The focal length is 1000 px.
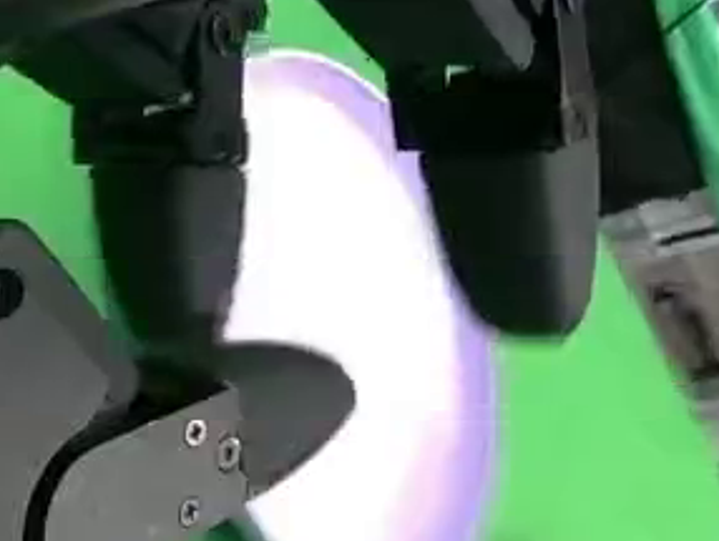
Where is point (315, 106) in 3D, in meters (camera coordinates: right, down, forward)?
(-0.016, -0.062, 0.375)

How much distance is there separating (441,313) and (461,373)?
0.088 feet

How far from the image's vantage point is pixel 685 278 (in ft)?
11.45

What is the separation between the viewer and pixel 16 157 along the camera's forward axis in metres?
0.27

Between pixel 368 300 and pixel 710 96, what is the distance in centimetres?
68.3

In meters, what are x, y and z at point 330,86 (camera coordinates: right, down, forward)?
(-0.010, -0.069, 0.371)

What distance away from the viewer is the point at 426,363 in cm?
41.8

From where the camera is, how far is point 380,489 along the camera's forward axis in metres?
0.38

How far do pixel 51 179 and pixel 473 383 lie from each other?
0.692 feet

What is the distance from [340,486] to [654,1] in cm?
71.3

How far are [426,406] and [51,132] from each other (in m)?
0.20

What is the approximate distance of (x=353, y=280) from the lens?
0.39 metres

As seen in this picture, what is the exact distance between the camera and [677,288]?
3.46 m

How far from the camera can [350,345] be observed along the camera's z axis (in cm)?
37.9

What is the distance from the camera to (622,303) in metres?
0.73

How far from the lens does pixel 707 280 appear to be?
3610 mm

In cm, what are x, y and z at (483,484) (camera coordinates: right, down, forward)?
(5.0, 8.4, 39.8)
